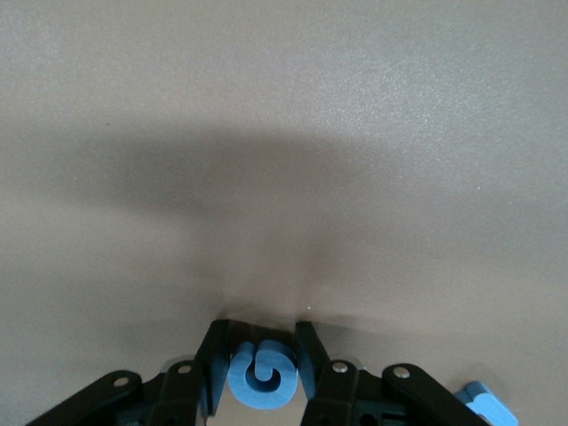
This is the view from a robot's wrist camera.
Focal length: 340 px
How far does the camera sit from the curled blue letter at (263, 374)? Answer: I'd estimate 144 mm.
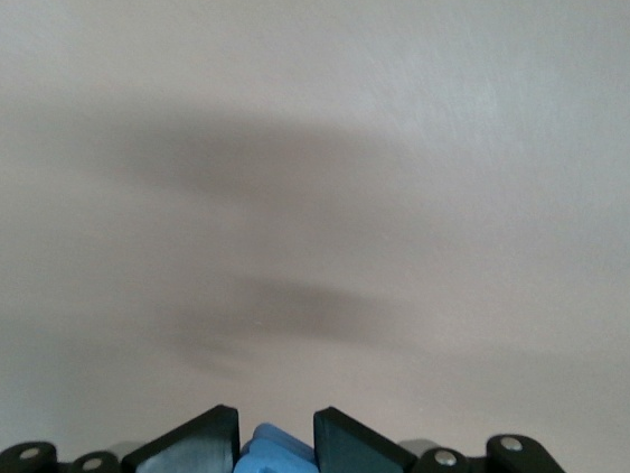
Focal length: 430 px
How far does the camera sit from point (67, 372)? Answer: I'd estimate 259 mm.
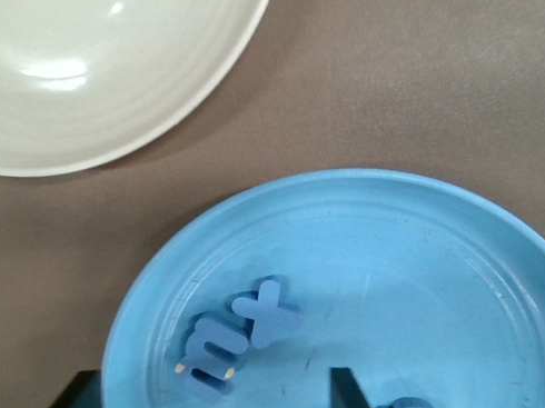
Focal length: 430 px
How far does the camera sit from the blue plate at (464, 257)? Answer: I'd estimate 175 mm.
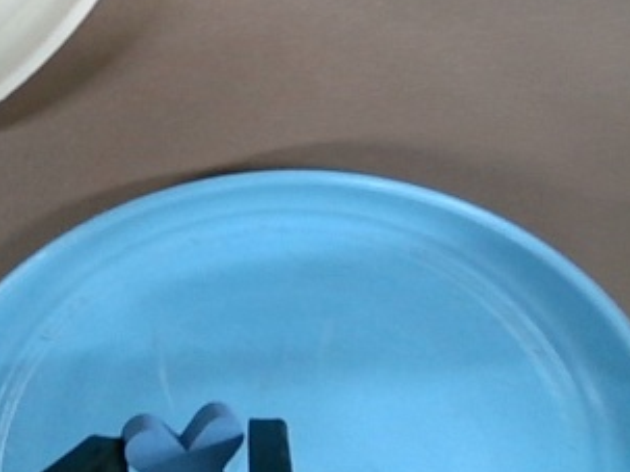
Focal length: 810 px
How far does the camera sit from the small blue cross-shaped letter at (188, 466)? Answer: I'd estimate 153 mm.
